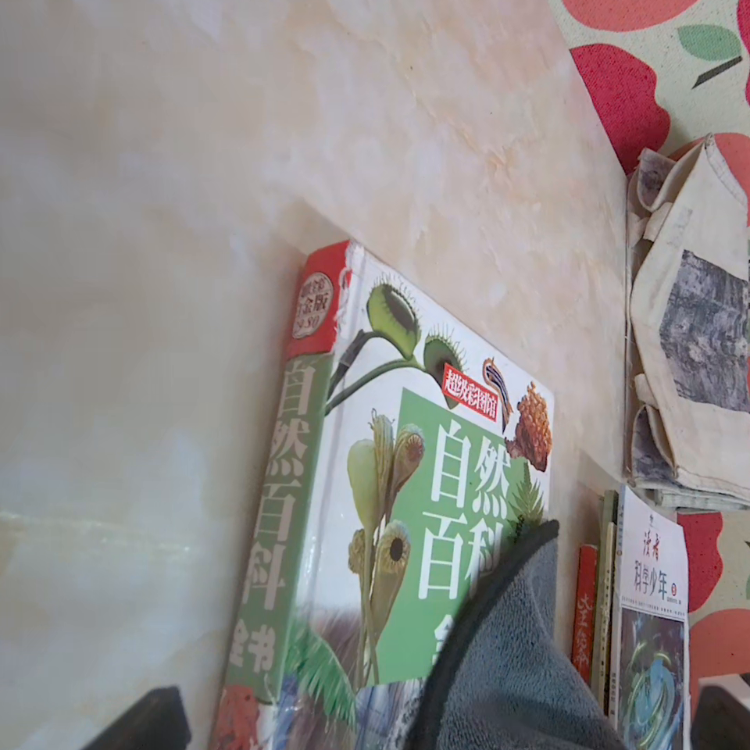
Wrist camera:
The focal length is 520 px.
how far ahead along the gripper direction is the book at x=404, y=487
roughly 103 mm
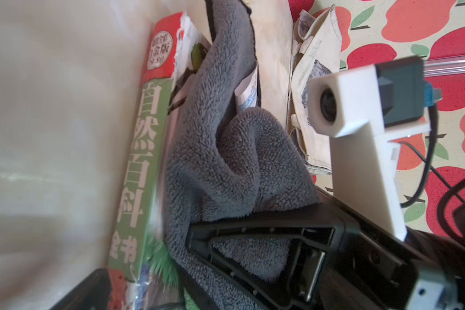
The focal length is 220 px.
how far ahead along the gripper direction is the grey fleece cloth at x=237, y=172
roughly 34 mm
